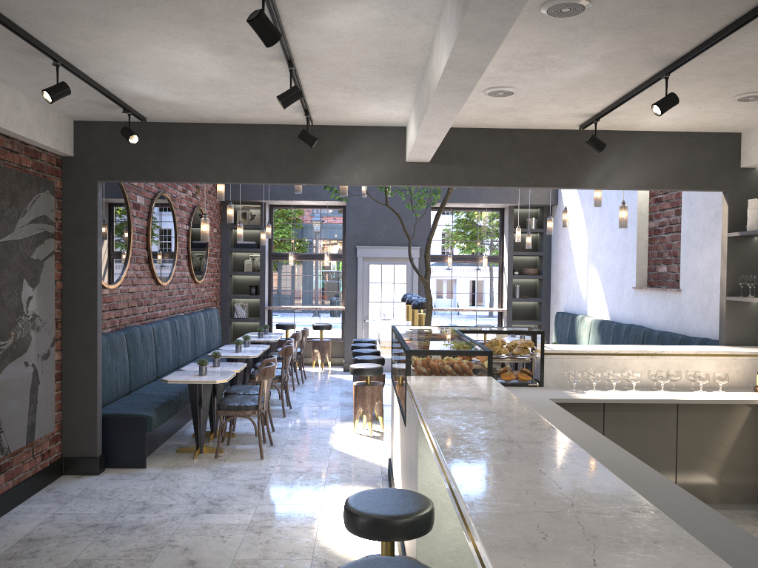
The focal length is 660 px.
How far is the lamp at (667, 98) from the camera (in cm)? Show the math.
Edge pixels: (668, 76), (652, 111)
True size ≈ 23.1 cm
Apparent size = sqrt((668 - 652)^2 + (111 - 76)^2) = 38 px
Distance from the camera = focal length * true size / apparent size = 660 * 23.1 / 38 = 401.2 cm
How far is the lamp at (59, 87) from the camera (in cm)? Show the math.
Edge pixels: (55, 62), (69, 95)
True size ≈ 20.7 cm
Apparent size = sqrt((69 - 55)^2 + (95 - 62)^2) = 36 px
Distance from the camera = focal length * true size / apparent size = 660 * 20.7 / 36 = 379.5 cm
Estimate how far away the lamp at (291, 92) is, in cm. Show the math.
Edge pixels: (289, 69), (301, 98)
True size ≈ 18.2 cm
Apparent size = sqrt((301 - 289)^2 + (98 - 69)^2) = 31 px
Distance from the camera = focal length * true size / apparent size = 660 * 18.2 / 31 = 387.5 cm
